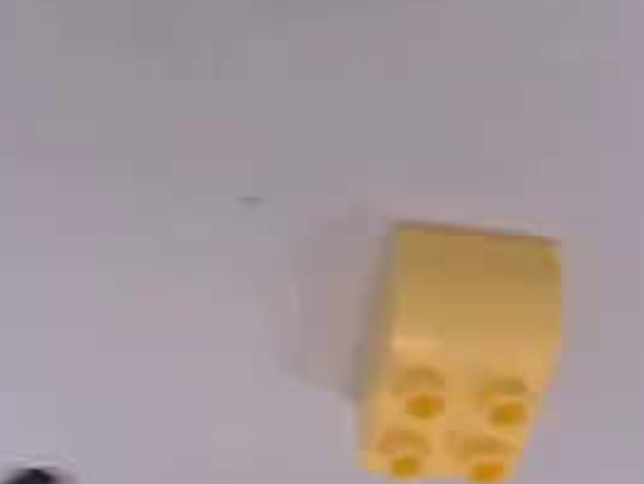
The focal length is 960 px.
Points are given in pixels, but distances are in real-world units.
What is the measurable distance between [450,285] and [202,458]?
0.072 meters

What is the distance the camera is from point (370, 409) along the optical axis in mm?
182

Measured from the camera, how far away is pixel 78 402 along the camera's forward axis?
0.198 metres

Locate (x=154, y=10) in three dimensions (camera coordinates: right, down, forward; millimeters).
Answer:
(-26, -37, 150)

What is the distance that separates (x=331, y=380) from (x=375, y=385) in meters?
0.018

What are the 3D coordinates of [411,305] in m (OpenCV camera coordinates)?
(0.016, 0.011, 0.169)

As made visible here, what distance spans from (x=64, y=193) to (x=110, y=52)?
1.14 inches

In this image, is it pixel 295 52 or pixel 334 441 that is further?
pixel 334 441

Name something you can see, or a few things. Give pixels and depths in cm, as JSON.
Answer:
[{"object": "small pale-yellow plastic block", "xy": [465, 353], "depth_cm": 17.1}]

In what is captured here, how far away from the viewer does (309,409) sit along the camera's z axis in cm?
20.2

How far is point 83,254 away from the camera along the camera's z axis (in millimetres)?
177

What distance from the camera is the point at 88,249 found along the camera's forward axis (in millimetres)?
177

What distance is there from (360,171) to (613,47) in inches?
1.90

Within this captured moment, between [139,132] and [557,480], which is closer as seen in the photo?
[139,132]

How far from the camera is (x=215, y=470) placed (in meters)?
0.212

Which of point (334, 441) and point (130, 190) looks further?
point (334, 441)

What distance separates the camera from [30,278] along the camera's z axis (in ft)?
0.590

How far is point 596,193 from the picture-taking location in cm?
17.3
